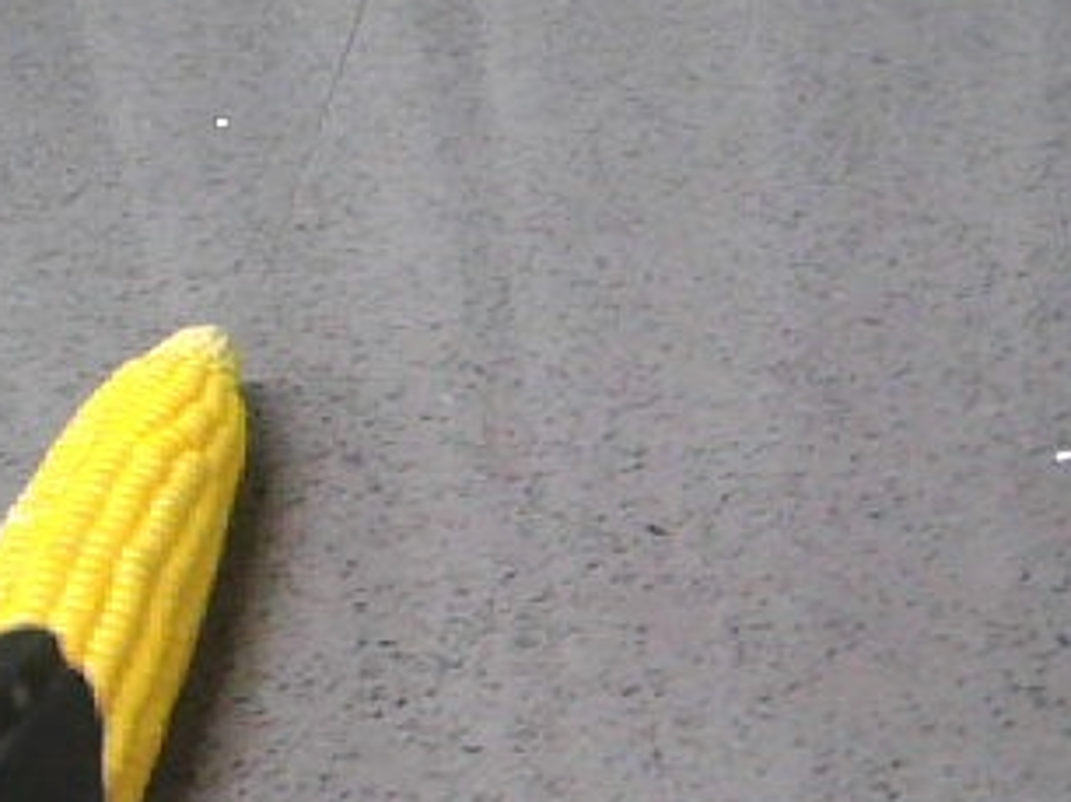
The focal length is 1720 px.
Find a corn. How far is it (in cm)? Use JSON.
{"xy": [103, 558], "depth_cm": 36.9}
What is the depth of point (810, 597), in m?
0.408
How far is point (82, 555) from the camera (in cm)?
36.9
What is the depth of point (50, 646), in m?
0.109
